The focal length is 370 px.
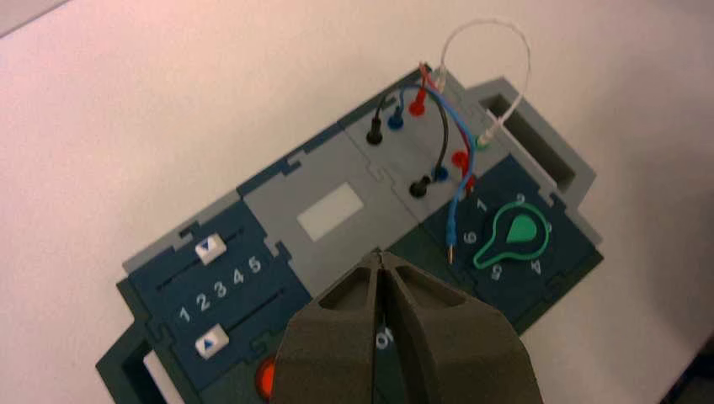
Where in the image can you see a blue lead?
(453,211)

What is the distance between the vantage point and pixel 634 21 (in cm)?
44.0

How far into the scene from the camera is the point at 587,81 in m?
0.416

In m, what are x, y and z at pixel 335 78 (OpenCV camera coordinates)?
(-0.023, -0.139, 0.406)

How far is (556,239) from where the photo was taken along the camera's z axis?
0.917ft

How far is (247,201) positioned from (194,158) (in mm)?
137

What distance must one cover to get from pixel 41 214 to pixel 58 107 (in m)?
0.118

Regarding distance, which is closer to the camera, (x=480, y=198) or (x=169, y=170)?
(x=480, y=198)

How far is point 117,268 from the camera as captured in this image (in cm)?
34.7

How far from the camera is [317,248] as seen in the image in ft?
0.892

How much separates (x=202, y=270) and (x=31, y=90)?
32.2 centimetres

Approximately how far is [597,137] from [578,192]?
15.3 centimetres

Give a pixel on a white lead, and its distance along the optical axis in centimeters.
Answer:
(529,64), 42.9 centimeters

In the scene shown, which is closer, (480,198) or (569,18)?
(480,198)

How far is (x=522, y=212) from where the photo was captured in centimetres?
26.4

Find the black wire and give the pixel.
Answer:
(445,126)

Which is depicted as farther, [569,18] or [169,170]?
[569,18]

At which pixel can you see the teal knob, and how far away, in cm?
(517, 235), 25.9 cm

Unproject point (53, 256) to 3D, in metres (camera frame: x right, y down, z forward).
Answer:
(-0.292, 0.051, 0.348)

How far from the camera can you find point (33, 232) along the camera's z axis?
353mm

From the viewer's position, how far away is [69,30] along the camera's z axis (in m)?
0.411
